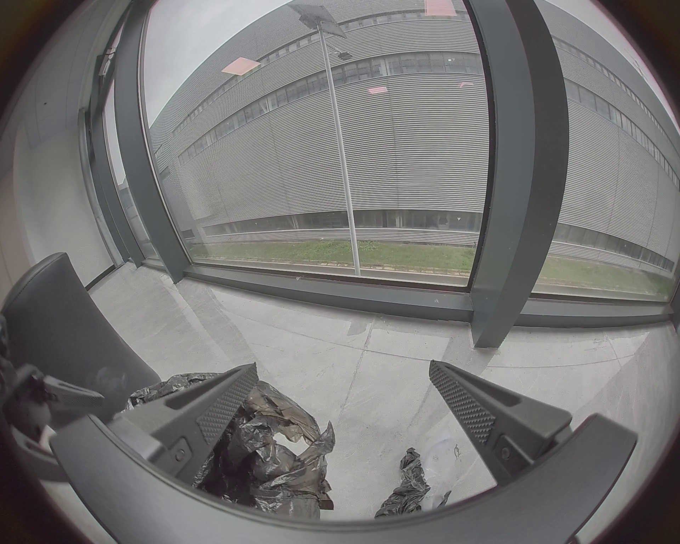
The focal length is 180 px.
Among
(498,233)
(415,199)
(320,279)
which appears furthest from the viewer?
(320,279)

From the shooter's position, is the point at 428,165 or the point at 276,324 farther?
the point at 276,324

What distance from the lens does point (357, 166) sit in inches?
15.90

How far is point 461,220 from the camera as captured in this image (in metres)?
0.374

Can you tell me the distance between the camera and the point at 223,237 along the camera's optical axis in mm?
724

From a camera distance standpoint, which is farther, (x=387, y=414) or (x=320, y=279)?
(x=320, y=279)

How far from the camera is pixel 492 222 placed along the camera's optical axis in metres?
0.306

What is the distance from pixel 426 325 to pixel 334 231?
1.164 ft

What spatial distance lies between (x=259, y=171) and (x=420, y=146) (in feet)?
1.510

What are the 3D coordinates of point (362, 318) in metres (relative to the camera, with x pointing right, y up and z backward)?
(0.063, -0.123, -0.489)

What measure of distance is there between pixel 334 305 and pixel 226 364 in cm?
34.5

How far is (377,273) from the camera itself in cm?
53.9

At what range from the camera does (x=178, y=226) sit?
830 millimetres

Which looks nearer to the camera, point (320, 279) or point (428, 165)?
point (428, 165)

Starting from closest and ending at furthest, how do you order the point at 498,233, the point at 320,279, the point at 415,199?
the point at 498,233, the point at 415,199, the point at 320,279

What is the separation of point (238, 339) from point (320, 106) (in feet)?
2.180

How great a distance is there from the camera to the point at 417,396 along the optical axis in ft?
0.983

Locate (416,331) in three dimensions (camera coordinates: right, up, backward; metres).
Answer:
(0.192, -0.144, -0.424)

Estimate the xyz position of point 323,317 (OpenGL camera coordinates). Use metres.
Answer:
(-0.043, -0.125, -0.516)

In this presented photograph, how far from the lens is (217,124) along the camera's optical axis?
44.5 centimetres

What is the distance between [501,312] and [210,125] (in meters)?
0.986

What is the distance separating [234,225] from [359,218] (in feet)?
1.646

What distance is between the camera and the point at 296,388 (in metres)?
0.353
